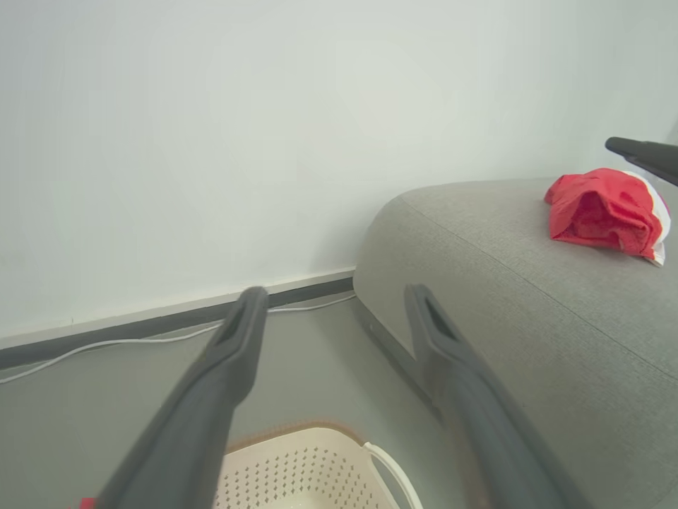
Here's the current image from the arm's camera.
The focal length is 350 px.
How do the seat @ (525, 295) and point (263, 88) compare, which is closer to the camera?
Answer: seat @ (525, 295)
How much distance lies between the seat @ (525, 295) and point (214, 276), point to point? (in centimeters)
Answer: 56.5
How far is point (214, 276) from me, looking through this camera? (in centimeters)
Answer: 70.9
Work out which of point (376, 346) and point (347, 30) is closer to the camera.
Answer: point (347, 30)
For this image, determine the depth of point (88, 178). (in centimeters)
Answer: 50.4
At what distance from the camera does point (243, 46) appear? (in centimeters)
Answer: 50.9
